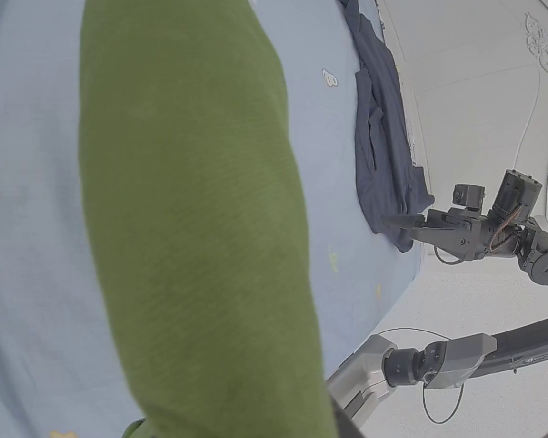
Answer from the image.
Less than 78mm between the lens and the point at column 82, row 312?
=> no
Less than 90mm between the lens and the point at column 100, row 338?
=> no
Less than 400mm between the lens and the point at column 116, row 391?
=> yes
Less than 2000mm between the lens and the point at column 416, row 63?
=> yes
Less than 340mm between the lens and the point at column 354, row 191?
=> no
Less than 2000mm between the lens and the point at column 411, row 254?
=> yes
